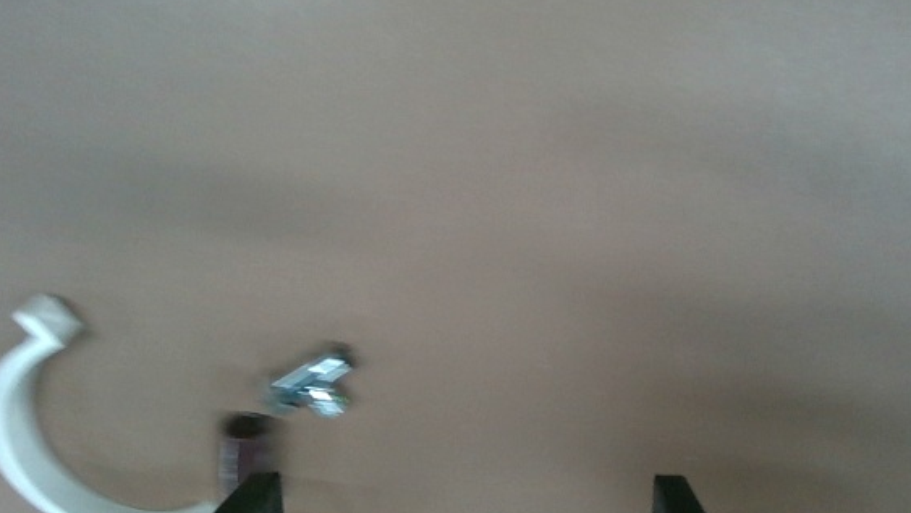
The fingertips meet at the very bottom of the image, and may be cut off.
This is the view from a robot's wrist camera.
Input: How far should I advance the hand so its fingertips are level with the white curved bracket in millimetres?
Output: 239
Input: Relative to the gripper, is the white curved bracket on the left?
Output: Yep
